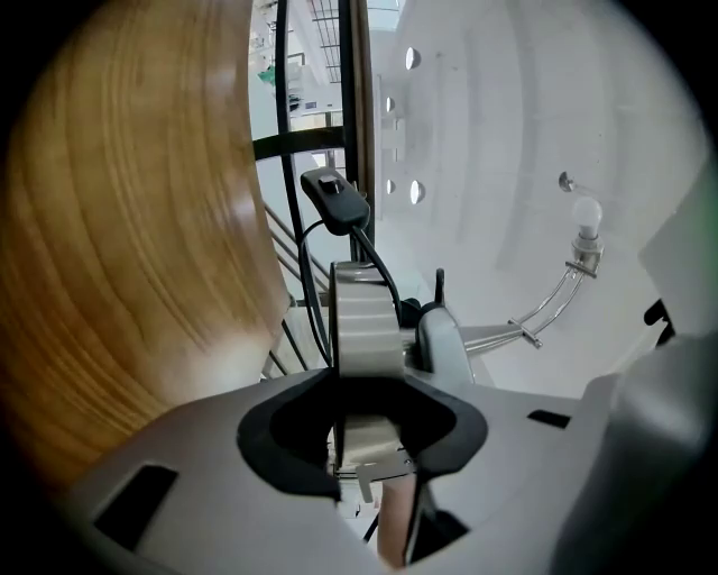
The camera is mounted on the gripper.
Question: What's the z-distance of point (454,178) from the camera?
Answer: 3.526m.

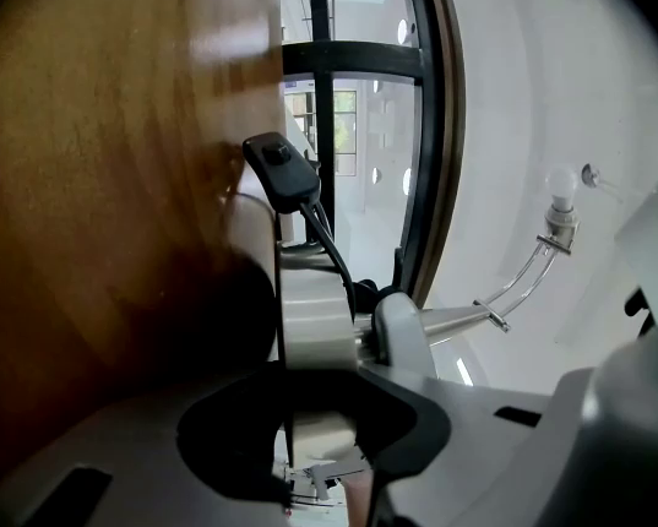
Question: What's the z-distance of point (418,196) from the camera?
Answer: 0.317m.

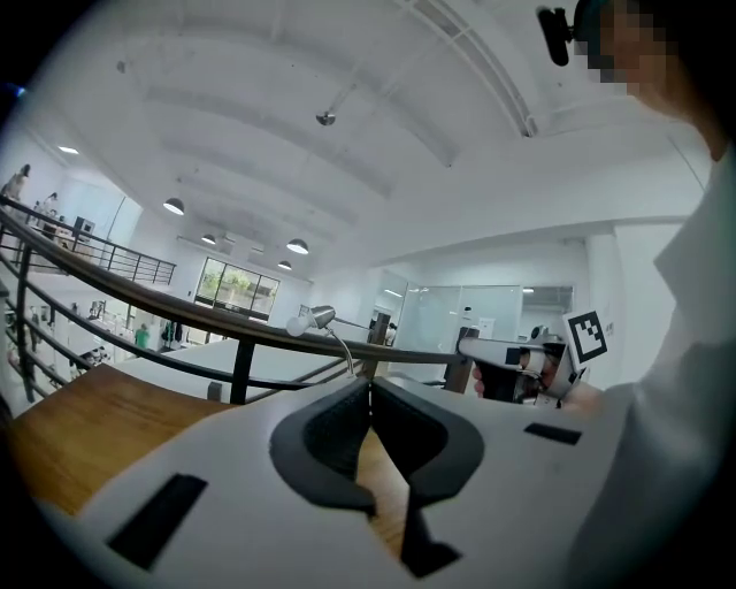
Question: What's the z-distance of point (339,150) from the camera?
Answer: 2.550m.

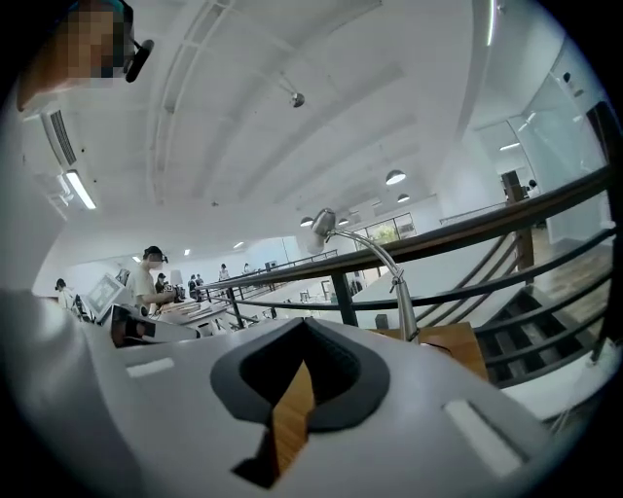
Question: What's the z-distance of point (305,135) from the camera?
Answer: 3.028m.

